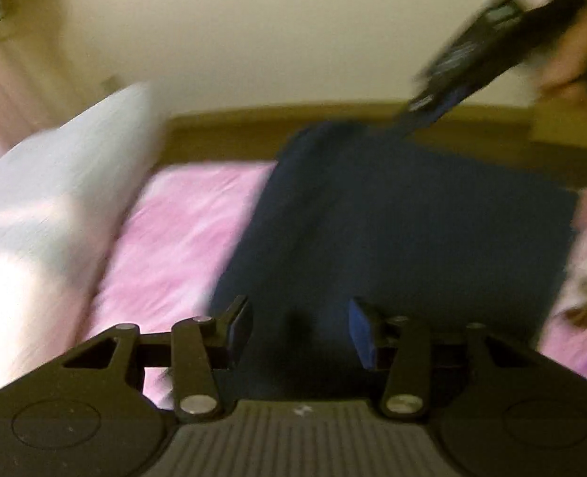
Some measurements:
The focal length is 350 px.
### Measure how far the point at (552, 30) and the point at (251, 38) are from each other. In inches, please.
47.2

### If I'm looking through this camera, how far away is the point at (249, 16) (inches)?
41.0

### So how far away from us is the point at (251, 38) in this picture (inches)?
44.2

